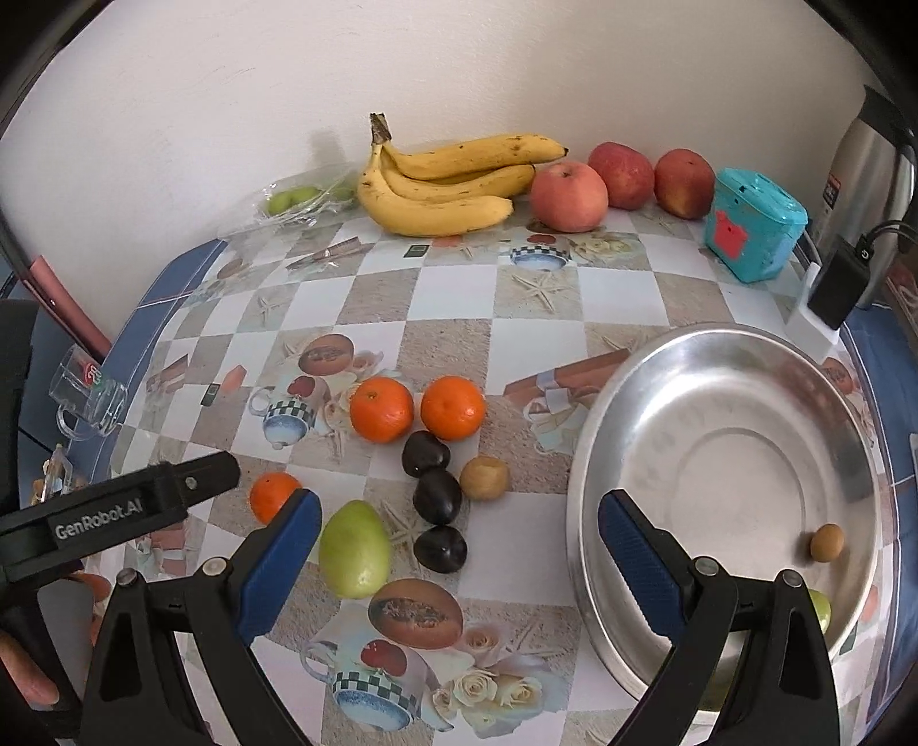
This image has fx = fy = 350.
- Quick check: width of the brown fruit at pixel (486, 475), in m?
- 0.025 m
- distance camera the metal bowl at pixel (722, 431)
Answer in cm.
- 17.5 cm
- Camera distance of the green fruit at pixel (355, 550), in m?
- 0.153 m
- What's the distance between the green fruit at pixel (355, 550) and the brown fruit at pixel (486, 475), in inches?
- 3.0 in
